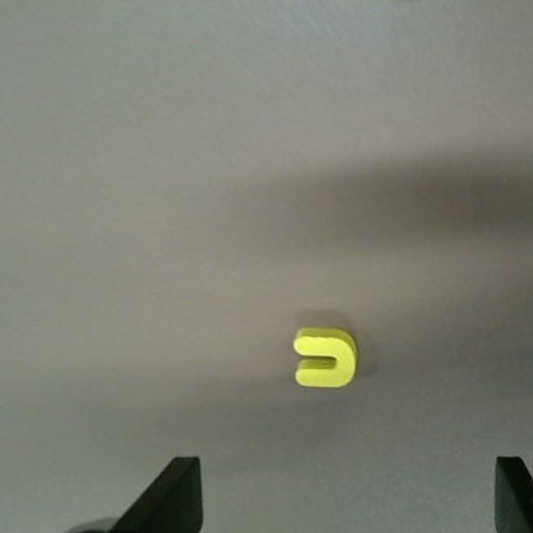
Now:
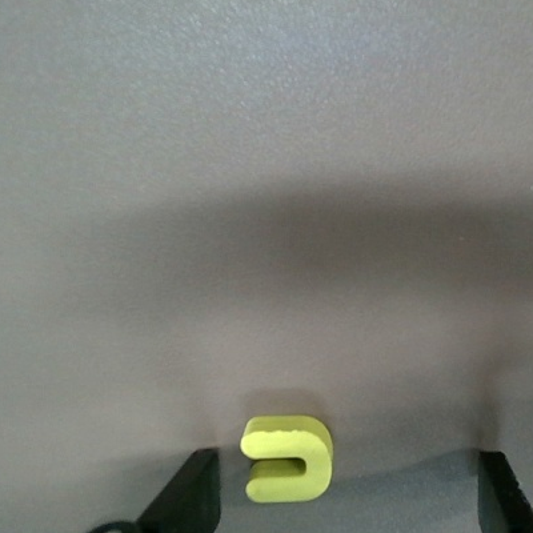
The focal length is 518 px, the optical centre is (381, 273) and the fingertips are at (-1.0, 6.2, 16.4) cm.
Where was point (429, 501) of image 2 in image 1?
[423, 397]
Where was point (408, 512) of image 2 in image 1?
[407, 403]
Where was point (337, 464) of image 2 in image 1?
[359, 365]
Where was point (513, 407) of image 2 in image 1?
[487, 333]
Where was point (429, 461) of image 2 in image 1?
[424, 366]
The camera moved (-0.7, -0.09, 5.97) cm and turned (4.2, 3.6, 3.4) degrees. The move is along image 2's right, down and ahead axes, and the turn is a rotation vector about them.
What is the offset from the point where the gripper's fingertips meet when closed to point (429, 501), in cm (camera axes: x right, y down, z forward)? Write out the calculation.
Same point in image 1: (423, 397)
Lens distortion: small
Without the rotation = (423, 397) rotated by (-4.2, -3.6, -3.4) degrees = (399, 436)
Parallax in y = 436 - 501 = -65 px
Pixels from centre = 436 - 273 = 163 px
Depth = (focal length * move down - pixels from centre * move ahead) / parallax = (518 * (-0.09) - 163 * 5.97) / (-65) = (-46.62 - 973.11) / (-65) = -1019.73 / (-65) = 15.7 cm
Right of the camera = (x - centre x) * depth / focal length = (429 - 381) * 15.7 / 518 = 1.5 cm
Down from the camera = (y - centre y) * depth / focal length = (501 - 273) * 15.7 / 518 = 6.9 cm
From the fingertips = (right, down, depth) - fingertips = (1.5, 6.9, 15.7) - (-1.0, 6.2, 16.4) = (2.5, 0.7, -0.7) cm
Between the fingers? maybe
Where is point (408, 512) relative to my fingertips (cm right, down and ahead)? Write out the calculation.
Same point in image 1: (407, 403)
Lens distortion: small
Without the rotation = (407, 403) rotated by (-4.2, -3.6, -3.4) degrees = (384, 443)
Parallax in y = 443 - 512 = -69 px
Pixels from centre = 443 - 273 = 170 px
Depth = (focal length * move down - pixels from centre * move ahead) / parallax = (518 * (-0.09) - 170 * 5.97) / (-69) = (-46.62 - 1014.9) / (-69) = -1061.52 / (-69) = 15.4 cm
Right of the camera = (x - centre x) * depth / focal length = (408 - 381) * 15.4 / 518 = 0.8 cm
Down from the camera = (y - centre y) * depth / focal length = (512 - 273) * 15.4 / 518 = 7.1 cm
From the fingertips = (right, down, depth) - fingertips = (0.8, 7.1, 15.4) - (-1.0, 6.2, 16.4) = (1.8, 0.9, -1.0) cm
Between the fingers? yes
